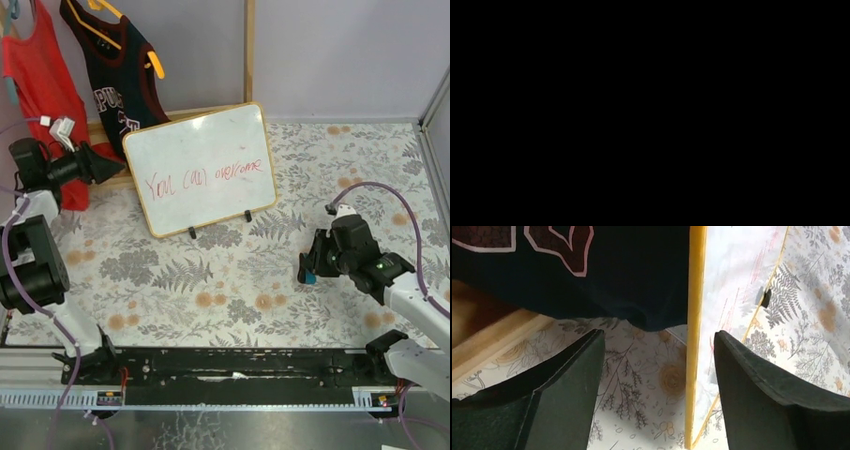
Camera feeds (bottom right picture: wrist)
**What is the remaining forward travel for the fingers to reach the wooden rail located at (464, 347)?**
1.2 inches more.

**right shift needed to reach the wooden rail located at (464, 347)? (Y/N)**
N

